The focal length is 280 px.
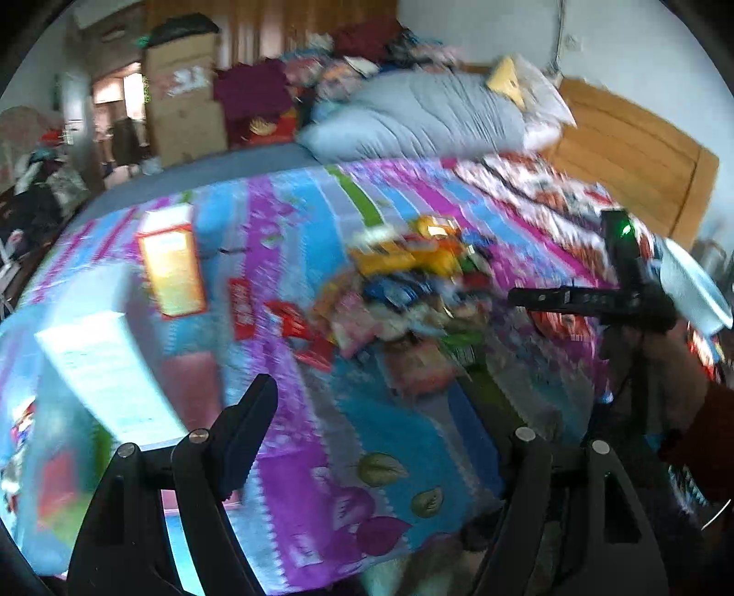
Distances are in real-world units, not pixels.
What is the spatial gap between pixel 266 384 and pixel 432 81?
1243mm

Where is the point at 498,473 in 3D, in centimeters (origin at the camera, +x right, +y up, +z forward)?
(3.7, -4.7, 6.2)

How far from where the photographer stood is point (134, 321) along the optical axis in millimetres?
123

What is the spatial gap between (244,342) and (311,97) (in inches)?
66.61

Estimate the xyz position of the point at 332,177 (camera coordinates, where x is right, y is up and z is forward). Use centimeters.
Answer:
(-9.5, 37.1, 75.5)

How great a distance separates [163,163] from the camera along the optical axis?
118.4cm

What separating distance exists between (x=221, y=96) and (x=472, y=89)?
1293 millimetres

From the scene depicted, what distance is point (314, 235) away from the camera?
0.515m

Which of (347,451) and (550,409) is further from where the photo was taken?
(550,409)

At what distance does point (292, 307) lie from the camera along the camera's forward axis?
14.25 inches

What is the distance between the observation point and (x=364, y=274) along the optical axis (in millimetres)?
354

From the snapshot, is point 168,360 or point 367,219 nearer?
point 168,360

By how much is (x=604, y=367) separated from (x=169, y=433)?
520mm

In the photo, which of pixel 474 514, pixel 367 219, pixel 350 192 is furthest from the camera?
pixel 350 192

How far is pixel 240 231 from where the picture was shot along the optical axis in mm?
514

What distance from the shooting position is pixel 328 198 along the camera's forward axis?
0.650 meters

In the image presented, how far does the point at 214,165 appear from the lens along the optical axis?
89.4 centimetres
